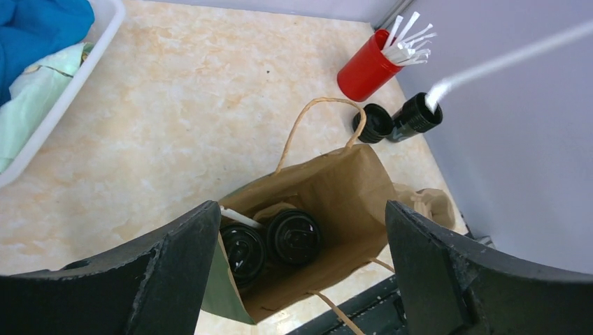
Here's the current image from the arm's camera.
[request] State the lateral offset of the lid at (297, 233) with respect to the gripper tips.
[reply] Left: 0.006m.
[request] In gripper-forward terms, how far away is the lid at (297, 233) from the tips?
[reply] 0.135m.
